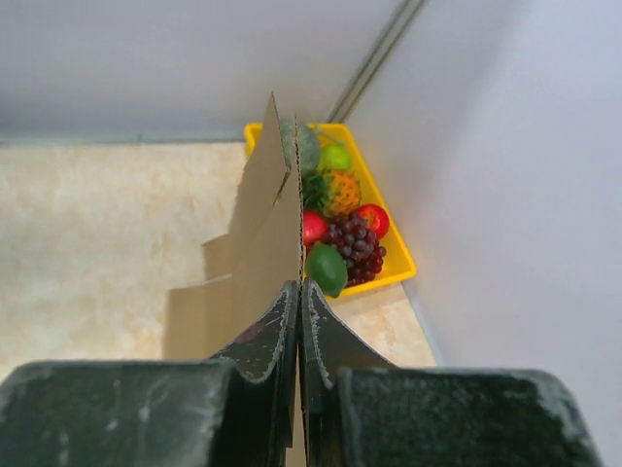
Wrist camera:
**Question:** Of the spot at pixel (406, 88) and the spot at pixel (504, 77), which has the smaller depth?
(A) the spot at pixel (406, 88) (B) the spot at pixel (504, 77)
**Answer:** B

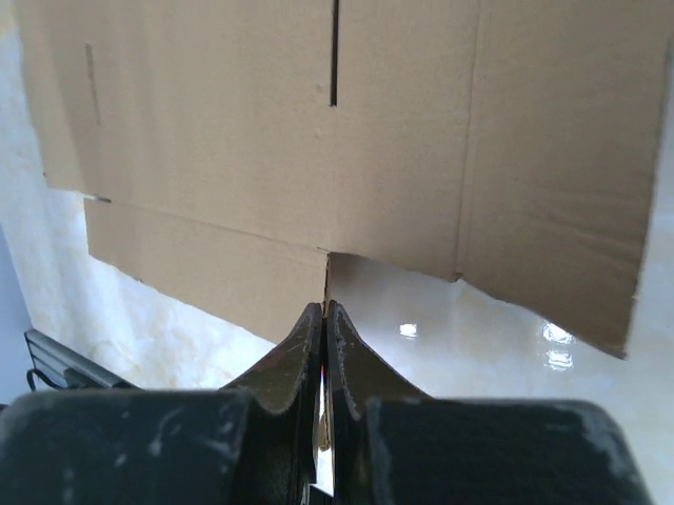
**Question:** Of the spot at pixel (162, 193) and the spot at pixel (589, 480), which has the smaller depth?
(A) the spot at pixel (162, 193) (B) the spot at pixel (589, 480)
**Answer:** B

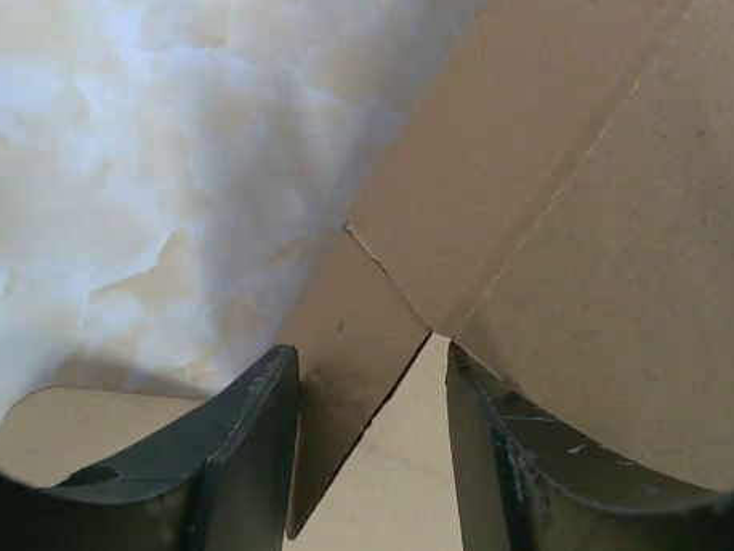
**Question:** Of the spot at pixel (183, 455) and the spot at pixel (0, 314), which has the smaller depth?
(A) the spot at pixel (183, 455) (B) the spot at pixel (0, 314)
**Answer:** A

